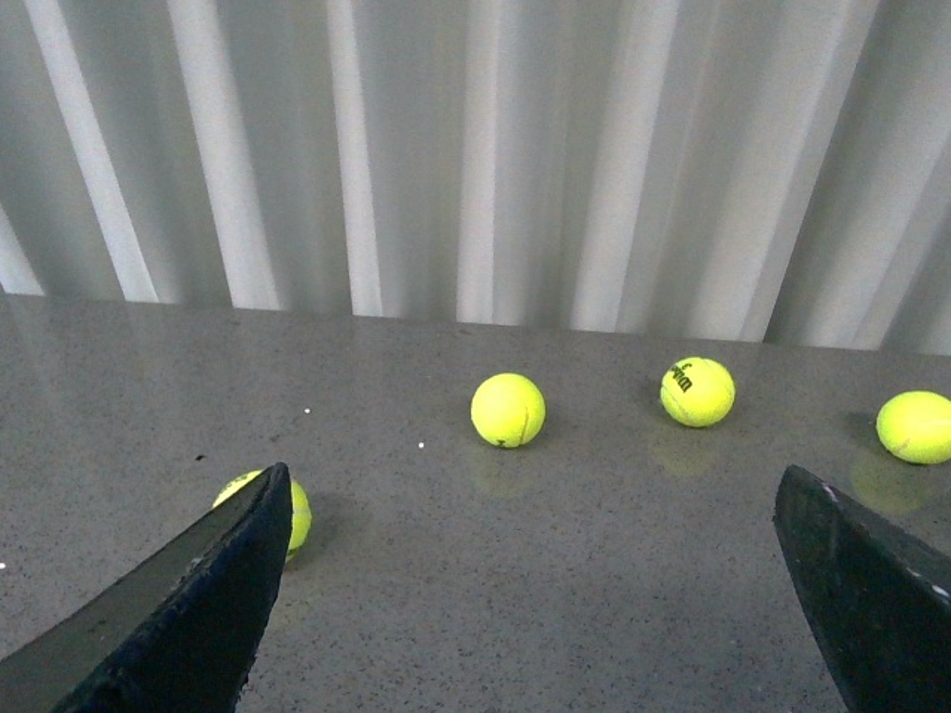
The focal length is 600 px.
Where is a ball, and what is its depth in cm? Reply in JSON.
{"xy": [507, 401], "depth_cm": 52.3}
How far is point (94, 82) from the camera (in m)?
0.624
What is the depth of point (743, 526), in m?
0.482
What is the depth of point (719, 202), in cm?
68.9
